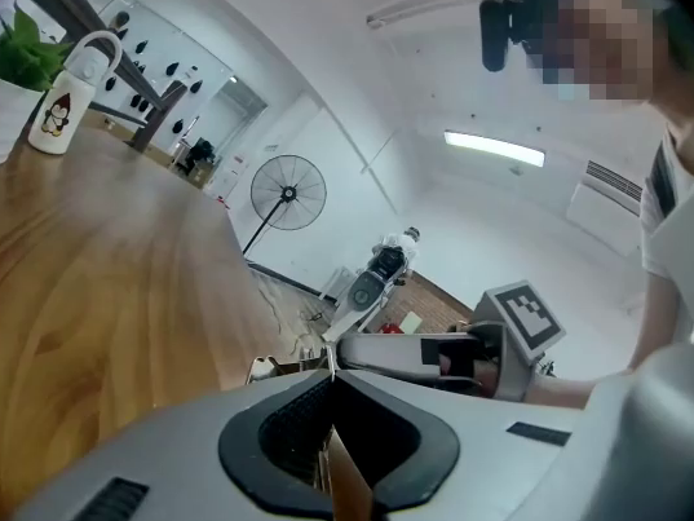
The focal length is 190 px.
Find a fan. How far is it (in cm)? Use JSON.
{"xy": [287, 188], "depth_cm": 192.4}
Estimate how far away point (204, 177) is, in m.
3.746
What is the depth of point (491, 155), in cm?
210.8
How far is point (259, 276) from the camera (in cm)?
247.0
